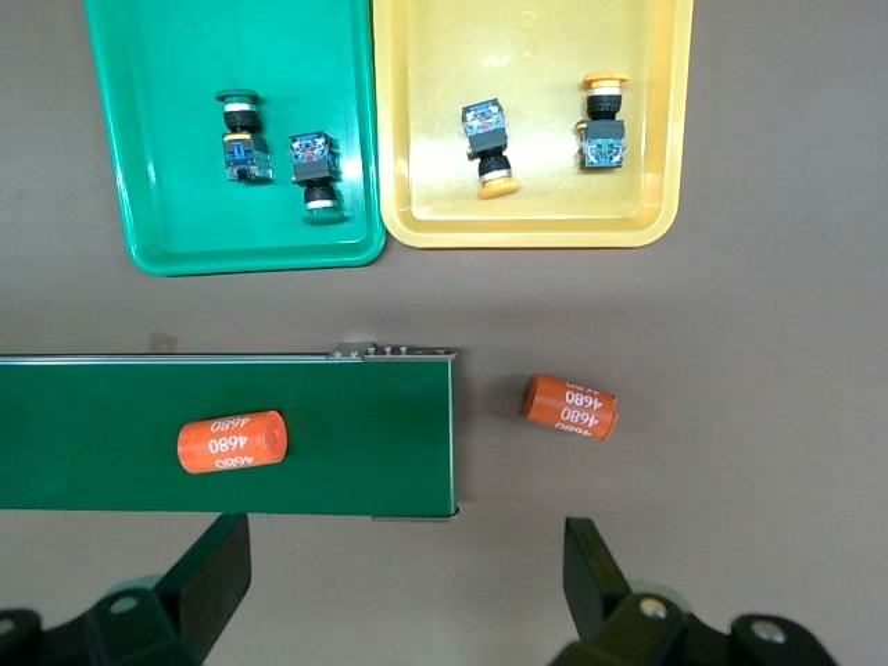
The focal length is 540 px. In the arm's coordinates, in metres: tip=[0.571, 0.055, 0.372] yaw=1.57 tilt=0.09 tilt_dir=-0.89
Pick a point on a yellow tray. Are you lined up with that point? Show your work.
Yellow tray: at (448, 54)
Where the gripper would land: (460, 329)
Error right in the picture ~ -0.006 m
Error up in the picture ~ 0.254 m
Picture right, in the arm's axes = (cos(yaw), sin(yaw)) = (cos(1.57), sin(1.57)) = (0.001, 1.000)
Picture up, in the arm's axes = (-sin(yaw), cos(yaw)) = (-1.000, 0.001)
Move = error right * picture right + error up * picture up = -0.006 * (0.001, 1.000) + 0.254 * (-1.000, 0.001) = (-0.254, -0.006) m
Goal = tip + move = (0.571, 0.055) + (-0.254, -0.006) = (0.317, 0.049) m
Length of the move = sqrt((-0.254)**2 + (-0.006)**2) = 0.254 m
Lined up (within 0.02 m)? 0.254 >= 0.02, so no
